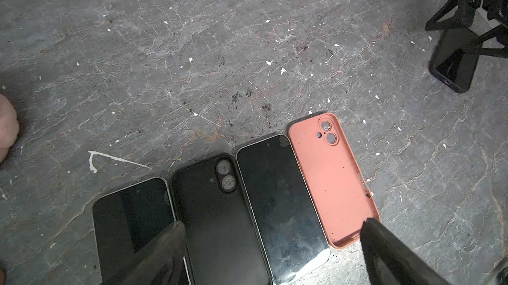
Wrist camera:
Out of the dark phone case near (x=225, y=251) and the reddish-brown case near (x=339, y=191), the TCP is closer to the dark phone case.
In this image, the black phone near (x=287, y=219) sits on the gripper's right.
The axial distance from the jaws to the black phone near (x=287, y=219) is 96 mm.
